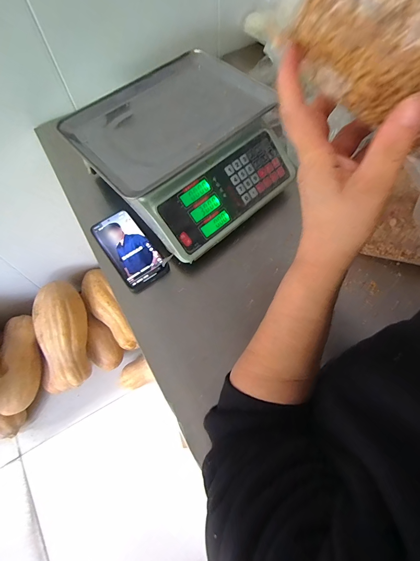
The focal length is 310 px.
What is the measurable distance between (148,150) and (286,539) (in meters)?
0.51

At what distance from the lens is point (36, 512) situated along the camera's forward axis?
1047mm

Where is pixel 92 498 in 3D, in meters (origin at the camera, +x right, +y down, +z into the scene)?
(-0.451, 0.839, 1.187)

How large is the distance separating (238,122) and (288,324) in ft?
1.35

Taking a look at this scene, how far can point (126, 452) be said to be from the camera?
134.5 cm

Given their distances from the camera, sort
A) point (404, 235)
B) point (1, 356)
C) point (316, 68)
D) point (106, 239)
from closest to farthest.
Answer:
point (316, 68), point (404, 235), point (106, 239), point (1, 356)

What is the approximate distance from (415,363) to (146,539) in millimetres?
1455

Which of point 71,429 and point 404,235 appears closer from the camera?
point 404,235

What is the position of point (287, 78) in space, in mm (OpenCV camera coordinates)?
(48, -126, 192)

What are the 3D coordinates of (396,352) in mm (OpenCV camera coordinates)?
(131, 50, 216)

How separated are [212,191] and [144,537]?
4.495ft

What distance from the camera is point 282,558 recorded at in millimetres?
142

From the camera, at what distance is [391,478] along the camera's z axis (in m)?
0.14

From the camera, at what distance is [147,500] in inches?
50.12

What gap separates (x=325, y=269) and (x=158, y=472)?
1454mm

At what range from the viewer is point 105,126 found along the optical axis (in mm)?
525

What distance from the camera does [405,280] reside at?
0.52 m

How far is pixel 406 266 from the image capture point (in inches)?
20.86

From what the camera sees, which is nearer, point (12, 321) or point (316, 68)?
point (316, 68)

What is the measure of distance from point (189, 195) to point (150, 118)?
0.16 metres

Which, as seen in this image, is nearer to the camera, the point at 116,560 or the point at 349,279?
the point at 349,279

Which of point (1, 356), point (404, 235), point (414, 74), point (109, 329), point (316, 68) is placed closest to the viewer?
point (414, 74)

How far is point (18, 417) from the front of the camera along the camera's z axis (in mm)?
1089
